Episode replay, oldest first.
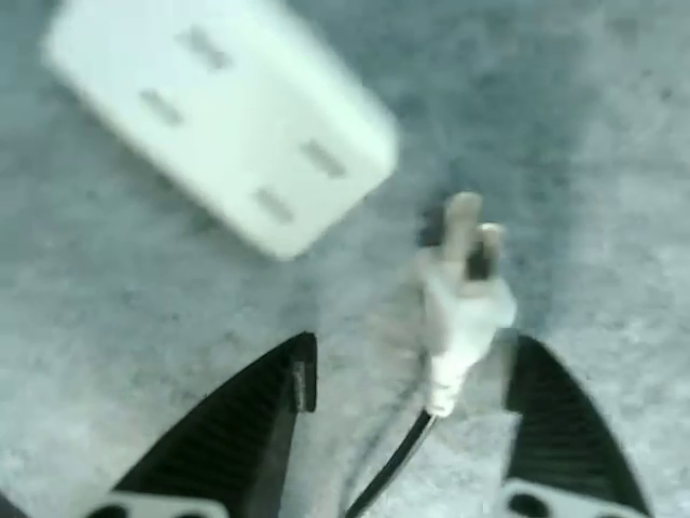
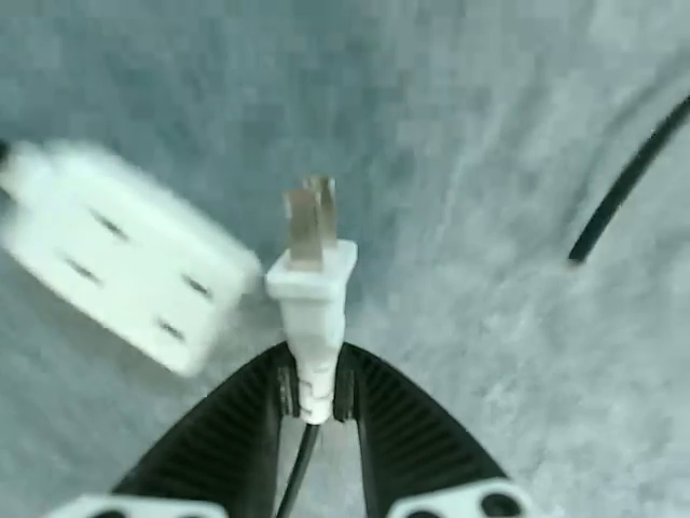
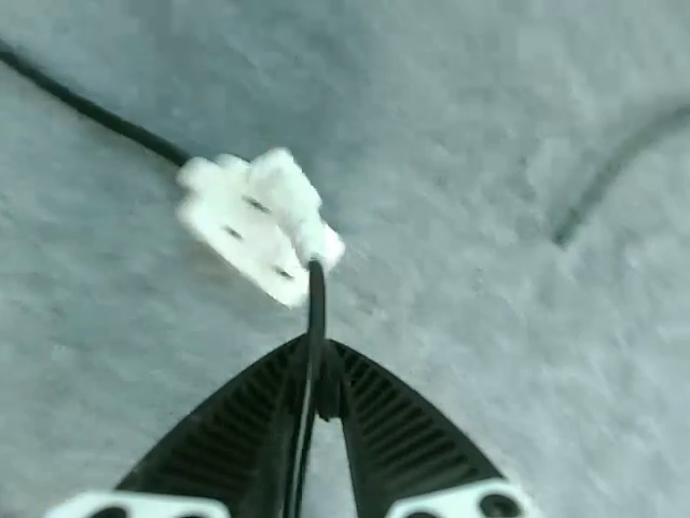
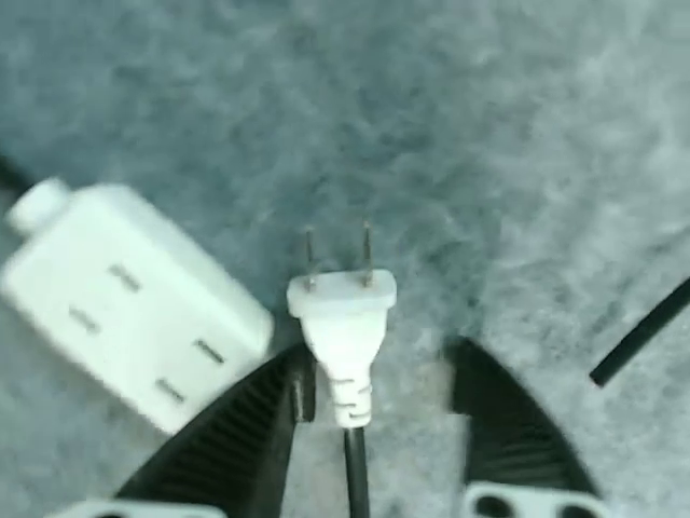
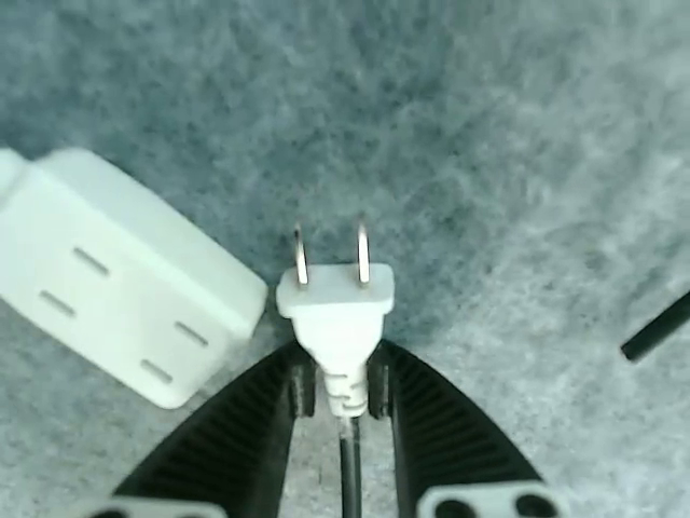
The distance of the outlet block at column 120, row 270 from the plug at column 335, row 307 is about 4.1cm.
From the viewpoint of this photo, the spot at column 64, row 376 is 12.2cm away.
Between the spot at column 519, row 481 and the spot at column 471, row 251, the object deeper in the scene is the spot at column 471, row 251.
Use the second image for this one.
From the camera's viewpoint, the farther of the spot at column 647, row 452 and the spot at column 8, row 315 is the spot at column 647, row 452.
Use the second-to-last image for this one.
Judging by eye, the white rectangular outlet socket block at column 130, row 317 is 9.7cm from the camera.
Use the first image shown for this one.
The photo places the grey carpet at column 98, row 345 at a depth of 12.3cm.
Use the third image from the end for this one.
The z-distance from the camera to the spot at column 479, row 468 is 8.4cm.
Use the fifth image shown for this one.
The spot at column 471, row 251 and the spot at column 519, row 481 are 4.4cm apart.
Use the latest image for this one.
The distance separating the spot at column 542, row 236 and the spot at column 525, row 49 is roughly 3.6cm.
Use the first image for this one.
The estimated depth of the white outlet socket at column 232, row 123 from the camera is 7.5cm.
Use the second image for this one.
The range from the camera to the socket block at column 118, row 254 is 10.5cm.
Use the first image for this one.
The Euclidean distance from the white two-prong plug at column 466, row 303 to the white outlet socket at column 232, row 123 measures 6.2cm.
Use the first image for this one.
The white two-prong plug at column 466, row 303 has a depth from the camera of 10.7cm.
